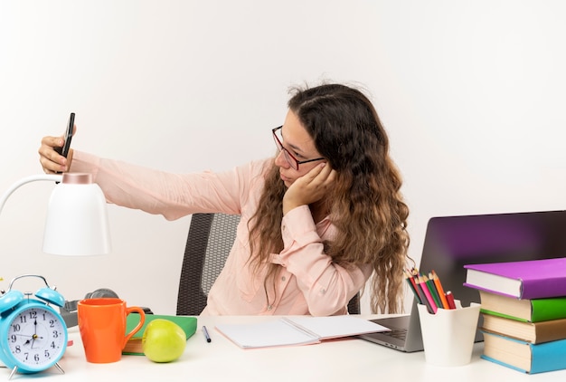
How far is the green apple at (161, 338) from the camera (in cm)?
131.6
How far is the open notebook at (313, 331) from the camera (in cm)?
158.6
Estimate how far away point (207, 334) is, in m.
1.52
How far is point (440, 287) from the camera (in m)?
1.34
